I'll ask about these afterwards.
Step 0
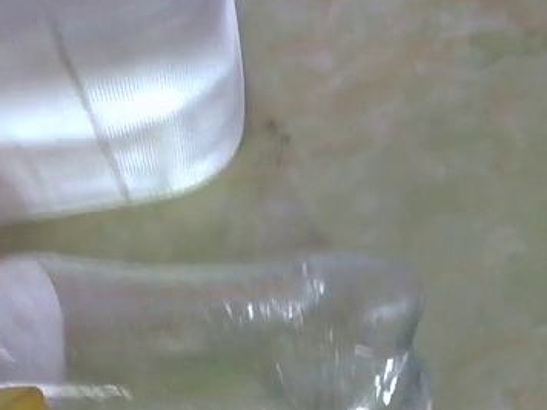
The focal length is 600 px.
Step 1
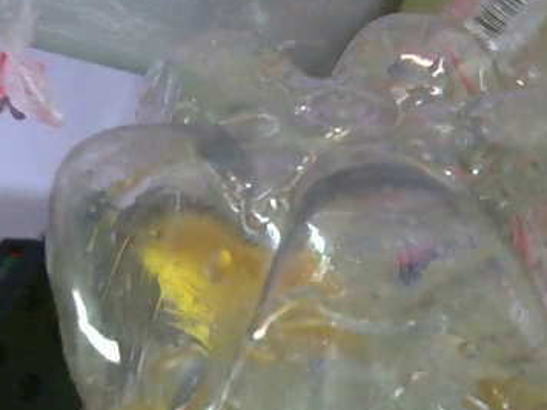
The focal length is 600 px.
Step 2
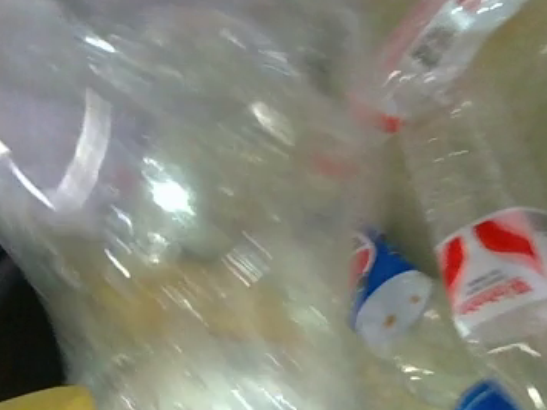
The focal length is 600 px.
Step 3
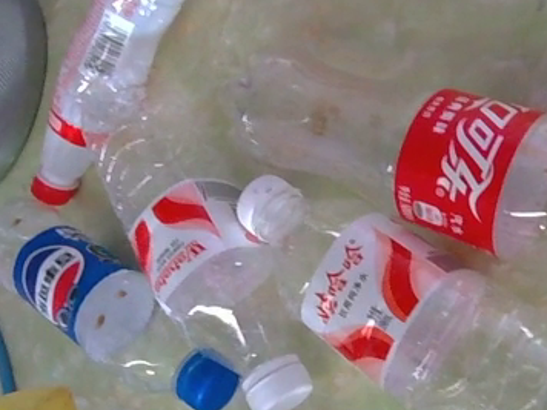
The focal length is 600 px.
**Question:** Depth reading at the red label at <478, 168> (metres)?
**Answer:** 0.217 m

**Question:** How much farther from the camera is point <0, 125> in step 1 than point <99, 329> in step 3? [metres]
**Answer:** 0.391 m

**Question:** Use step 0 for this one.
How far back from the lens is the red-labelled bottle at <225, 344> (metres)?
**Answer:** 0.205 m

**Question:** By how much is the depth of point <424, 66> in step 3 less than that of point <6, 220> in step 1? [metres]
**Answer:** 0.453 m

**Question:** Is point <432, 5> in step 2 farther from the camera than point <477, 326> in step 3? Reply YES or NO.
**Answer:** YES

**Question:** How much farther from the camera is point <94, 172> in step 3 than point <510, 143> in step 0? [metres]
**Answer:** 0.213 m

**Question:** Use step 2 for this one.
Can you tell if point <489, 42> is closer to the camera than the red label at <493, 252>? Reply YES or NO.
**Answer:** NO

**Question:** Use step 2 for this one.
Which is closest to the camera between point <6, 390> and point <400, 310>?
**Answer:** point <6, 390>

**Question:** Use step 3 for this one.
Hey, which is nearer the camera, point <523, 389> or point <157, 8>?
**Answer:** point <523, 389>

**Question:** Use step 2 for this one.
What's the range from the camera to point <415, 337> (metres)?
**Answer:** 0.384 m

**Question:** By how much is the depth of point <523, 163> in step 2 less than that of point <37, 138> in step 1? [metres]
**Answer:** 0.409 m

